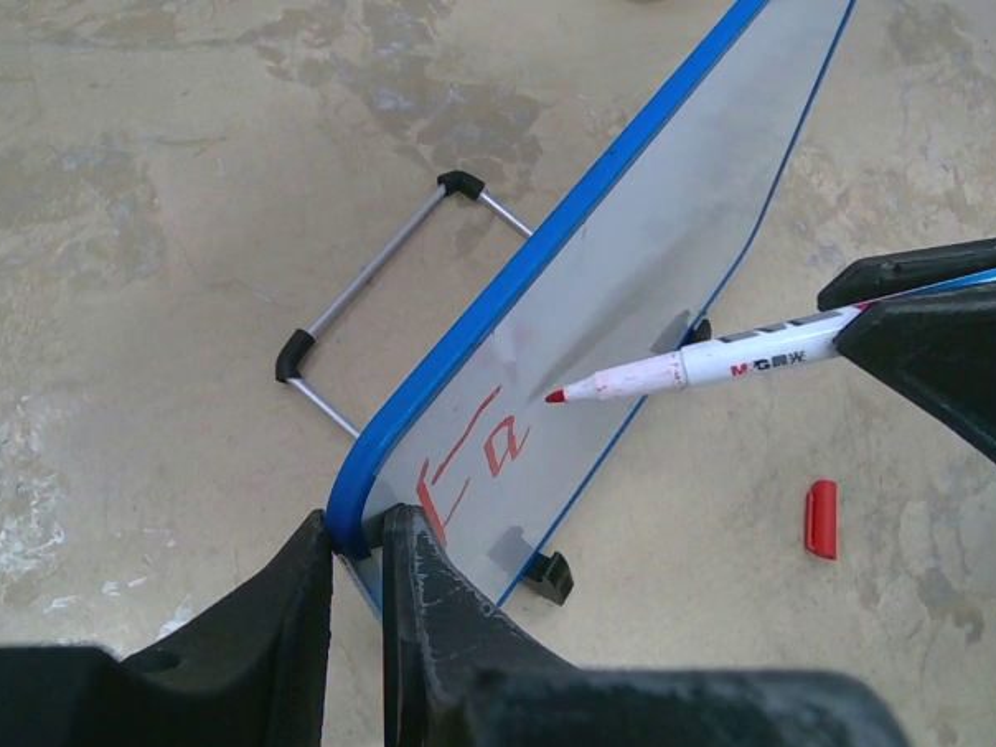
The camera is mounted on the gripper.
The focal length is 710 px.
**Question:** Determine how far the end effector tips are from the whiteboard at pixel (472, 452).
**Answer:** ~3.0 centimetres

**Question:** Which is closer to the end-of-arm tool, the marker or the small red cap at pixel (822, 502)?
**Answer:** The marker

